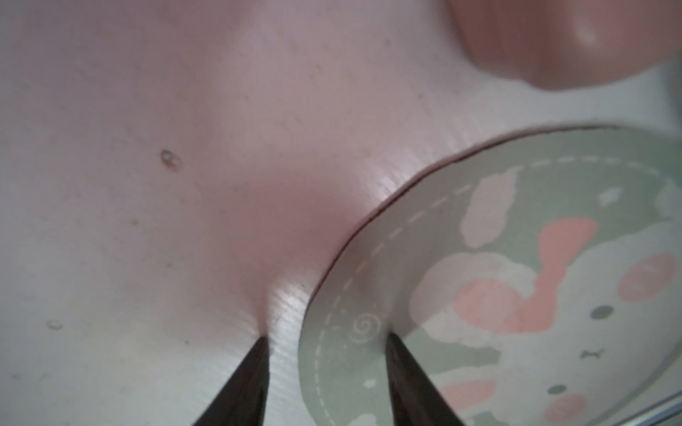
depth of pixel (364, 363) - 0.102 m
camera-nearest of pixel (501, 234) and pixel (447, 49) - pixel (447, 49)
3D distance between pixel (447, 49) and pixel (368, 131) - 0.027 m
pixel (84, 185) depth estimate - 0.068 m
pixel (368, 131) camera depth - 0.068 m
distance pixel (501, 234) to pixel (84, 185) - 0.132 m
camera range to pixel (451, 107) - 0.067 m
pixel (358, 110) camera depth - 0.066 m
